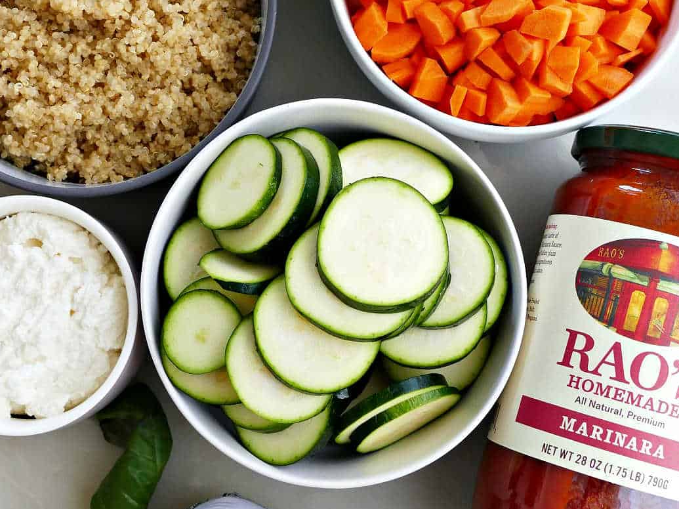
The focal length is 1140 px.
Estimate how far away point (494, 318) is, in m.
0.397
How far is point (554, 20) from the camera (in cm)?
39.3
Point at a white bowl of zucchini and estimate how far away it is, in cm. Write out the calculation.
Location: (332, 294)
Endpoints: (258, 114), (411, 471)
Size in pixels = √((411 - 258)² + (471 - 114)²) = 388 px
Actual size ≈ 13.2 cm
Depth = focal length · actual size / size in pixels = 1140 · 13.2 / 388 = 38.8 cm
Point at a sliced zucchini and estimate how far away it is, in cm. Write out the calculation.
Location: (381, 246)
Endpoints: (355, 182), (407, 307)
Size in pixels = √((407 - 355)² + (307 - 182)²) = 135 px
Actual size ≈ 4.4 cm
Depth = focal length · actual size / size in pixels = 1140 · 4.4 / 135 = 37.2 cm
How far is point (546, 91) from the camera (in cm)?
40.6
